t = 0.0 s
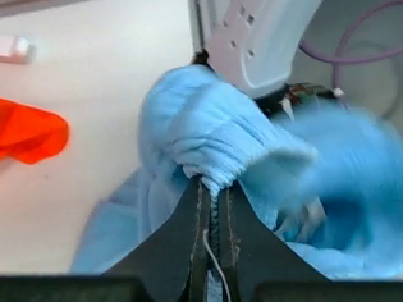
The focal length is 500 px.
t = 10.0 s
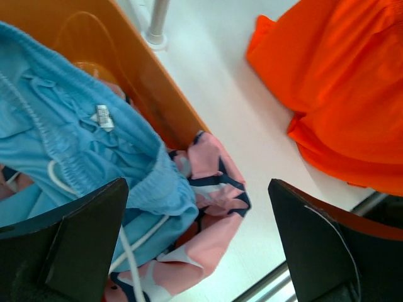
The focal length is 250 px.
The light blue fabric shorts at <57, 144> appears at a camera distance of 270 mm.
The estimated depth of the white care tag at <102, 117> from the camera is 329 mm.
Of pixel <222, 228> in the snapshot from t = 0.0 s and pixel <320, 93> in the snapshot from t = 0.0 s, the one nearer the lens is pixel <222, 228> in the snapshot from t = 0.0 s.
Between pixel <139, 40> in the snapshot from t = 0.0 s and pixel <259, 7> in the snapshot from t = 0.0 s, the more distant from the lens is pixel <139, 40> in the snapshot from t = 0.0 s.
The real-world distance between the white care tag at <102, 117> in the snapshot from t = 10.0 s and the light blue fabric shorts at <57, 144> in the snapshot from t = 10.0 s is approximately 76 mm.
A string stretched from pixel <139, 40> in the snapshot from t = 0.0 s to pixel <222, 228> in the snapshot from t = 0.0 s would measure 554 mm.
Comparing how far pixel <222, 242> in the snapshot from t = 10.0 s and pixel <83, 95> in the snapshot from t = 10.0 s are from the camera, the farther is pixel <83, 95> in the snapshot from t = 10.0 s.
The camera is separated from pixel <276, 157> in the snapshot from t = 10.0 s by 505 mm.
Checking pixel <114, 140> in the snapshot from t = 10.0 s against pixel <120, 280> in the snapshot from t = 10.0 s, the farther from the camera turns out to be pixel <114, 140> in the snapshot from t = 10.0 s.
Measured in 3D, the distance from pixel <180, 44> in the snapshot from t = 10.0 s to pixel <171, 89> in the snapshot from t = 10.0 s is 271 mm.
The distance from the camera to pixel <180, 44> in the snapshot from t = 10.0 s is 526 mm.
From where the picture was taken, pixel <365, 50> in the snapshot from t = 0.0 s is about 573 mm away.
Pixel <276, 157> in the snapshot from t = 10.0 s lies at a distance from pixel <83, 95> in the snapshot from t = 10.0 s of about 371 mm.
